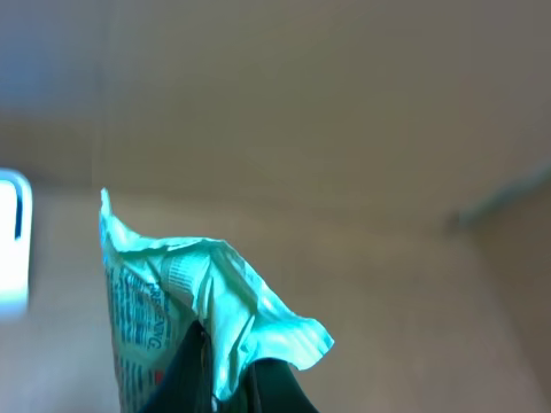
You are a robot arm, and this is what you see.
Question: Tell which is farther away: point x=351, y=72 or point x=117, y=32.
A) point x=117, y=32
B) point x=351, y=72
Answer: B) point x=351, y=72

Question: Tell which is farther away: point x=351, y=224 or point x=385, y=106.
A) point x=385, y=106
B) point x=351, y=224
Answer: B) point x=351, y=224

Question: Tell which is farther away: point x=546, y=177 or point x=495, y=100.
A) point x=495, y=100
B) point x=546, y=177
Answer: B) point x=546, y=177

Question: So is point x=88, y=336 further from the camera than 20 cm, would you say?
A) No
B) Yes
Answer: B) Yes

